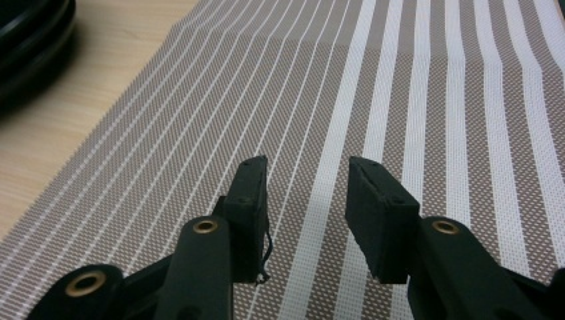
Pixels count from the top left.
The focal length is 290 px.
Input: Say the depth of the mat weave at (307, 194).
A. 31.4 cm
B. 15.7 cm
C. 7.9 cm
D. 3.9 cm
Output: B. 15.7 cm
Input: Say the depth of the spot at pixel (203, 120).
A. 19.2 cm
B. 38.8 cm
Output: A. 19.2 cm
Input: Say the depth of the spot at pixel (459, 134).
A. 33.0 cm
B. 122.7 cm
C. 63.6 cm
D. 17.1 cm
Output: D. 17.1 cm
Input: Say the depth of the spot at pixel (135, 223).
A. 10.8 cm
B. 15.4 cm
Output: B. 15.4 cm
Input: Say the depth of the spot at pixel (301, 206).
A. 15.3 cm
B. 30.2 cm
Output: A. 15.3 cm
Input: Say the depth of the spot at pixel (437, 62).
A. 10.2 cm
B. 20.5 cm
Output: B. 20.5 cm
